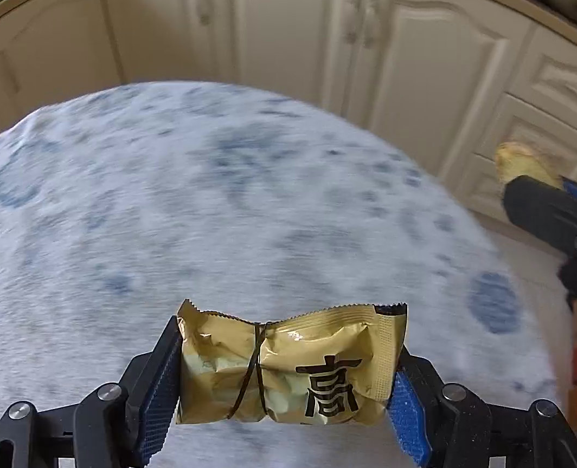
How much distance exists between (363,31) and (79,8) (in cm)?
84.3

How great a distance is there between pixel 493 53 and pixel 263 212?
0.801 meters

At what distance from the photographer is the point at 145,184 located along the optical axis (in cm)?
21.0

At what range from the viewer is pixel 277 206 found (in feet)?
0.670

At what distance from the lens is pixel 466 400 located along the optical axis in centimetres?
7.0

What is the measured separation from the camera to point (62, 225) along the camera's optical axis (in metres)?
0.189

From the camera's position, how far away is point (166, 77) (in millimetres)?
1021

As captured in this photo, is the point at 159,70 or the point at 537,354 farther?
the point at 159,70

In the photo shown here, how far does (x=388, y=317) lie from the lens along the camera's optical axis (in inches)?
3.80

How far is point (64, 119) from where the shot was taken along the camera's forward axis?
0.254 meters

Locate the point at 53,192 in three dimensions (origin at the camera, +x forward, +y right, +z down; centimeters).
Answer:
(20.6, -17.5, -3.2)

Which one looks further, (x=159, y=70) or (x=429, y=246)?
(x=159, y=70)

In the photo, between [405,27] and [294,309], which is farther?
[405,27]

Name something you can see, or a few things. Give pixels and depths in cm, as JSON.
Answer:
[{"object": "round table", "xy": [171, 208], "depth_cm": 20.0}, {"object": "crumpled gold snack wrapper", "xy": [287, 370], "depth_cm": 9.7}]

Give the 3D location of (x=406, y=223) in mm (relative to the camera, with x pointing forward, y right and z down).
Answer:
(201, 74, -6)

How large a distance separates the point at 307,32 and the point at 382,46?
197mm

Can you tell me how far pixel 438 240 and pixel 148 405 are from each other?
18.2 cm

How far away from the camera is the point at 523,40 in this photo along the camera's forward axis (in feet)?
1.847
